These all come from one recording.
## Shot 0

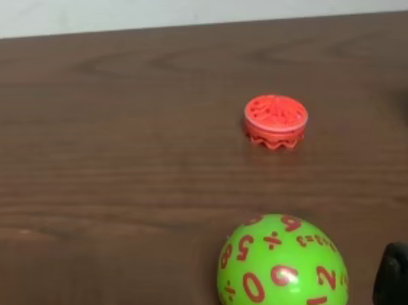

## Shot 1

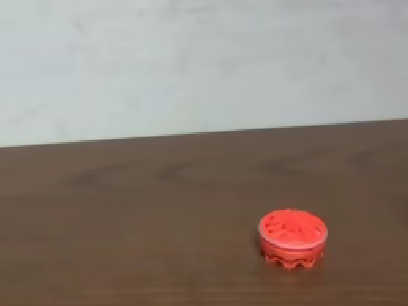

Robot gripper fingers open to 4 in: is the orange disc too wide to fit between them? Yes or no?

No.

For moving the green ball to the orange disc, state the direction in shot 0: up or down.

Up.

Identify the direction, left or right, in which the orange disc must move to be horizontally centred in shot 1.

Left.

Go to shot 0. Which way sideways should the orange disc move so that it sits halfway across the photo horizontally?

Left.

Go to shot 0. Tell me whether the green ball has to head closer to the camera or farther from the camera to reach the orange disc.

Farther.

